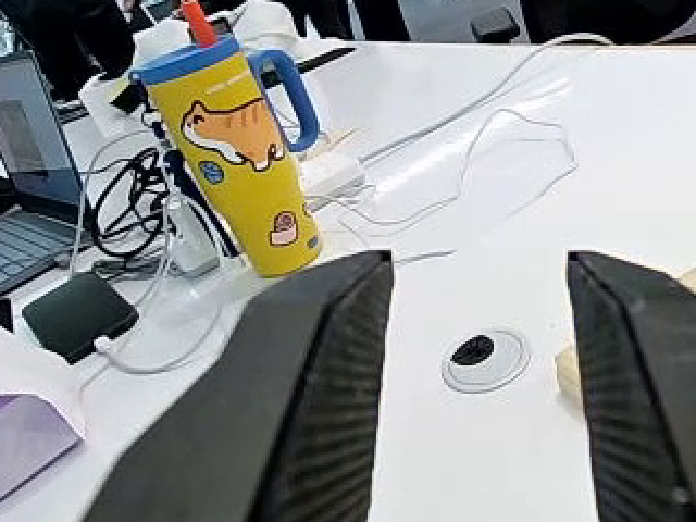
- What is the distance between the camera and the spot at pixel (455, 303)?
- Roughly 474mm from the viewpoint.
- Is the separation between the spot at pixel (483, 479) and the camera under 500mm? (Y/N)
- Y
- Would you say the spot at pixel (394, 131) lies more than 1000mm from where the camera is? (Y/N)
- N
- Please tell me the depth of the spot at pixel (53, 309) as seen from the camera.
- Roughly 725mm from the viewpoint.
